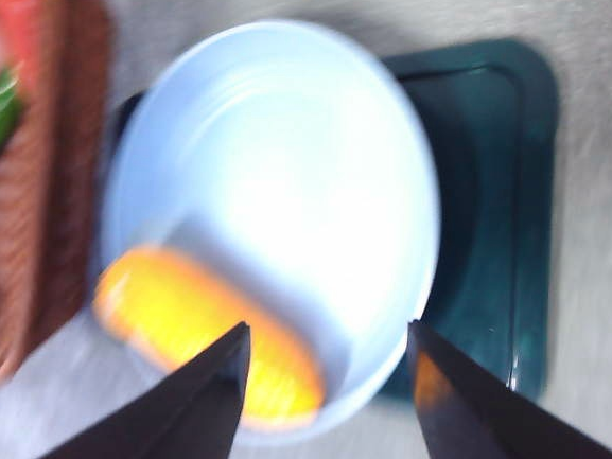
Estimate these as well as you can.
How far apart are point (582, 451) and point (158, 40) in real space, point to point? (Unit: centimetres) Answer: 31.9cm
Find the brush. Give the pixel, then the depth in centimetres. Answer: I don't see the brush anywhere in the frame.
Work out which of point (363, 15) and the basket is closer to the camera. Answer: point (363, 15)
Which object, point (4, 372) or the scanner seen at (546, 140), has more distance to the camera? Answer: I can't see the scanner here.
